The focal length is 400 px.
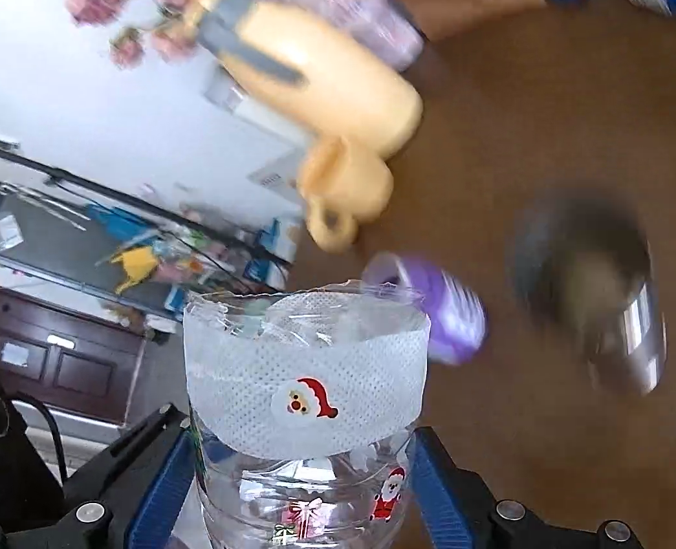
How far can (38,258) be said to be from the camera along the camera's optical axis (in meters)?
2.041

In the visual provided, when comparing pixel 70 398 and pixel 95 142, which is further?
pixel 70 398

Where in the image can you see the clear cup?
(304, 425)

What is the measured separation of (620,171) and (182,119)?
113.6 centimetres

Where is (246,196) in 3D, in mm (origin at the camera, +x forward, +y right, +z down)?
(1584, -370, -324)

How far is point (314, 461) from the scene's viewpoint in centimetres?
8.5

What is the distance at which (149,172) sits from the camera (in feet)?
5.054

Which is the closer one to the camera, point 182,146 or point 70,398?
point 182,146

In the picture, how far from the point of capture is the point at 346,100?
442 millimetres

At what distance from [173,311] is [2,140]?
67.27 inches

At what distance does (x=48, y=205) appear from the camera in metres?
2.059

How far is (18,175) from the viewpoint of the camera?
179.8 centimetres

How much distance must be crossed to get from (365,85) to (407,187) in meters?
0.136

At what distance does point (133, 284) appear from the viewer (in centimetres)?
243.9

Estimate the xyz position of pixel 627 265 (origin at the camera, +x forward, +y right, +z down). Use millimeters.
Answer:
(225, 203, -14)

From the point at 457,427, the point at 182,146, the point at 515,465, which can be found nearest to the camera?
the point at 515,465

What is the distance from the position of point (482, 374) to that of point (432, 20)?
49.9 cm

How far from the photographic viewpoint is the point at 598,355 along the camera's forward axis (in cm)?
22.1
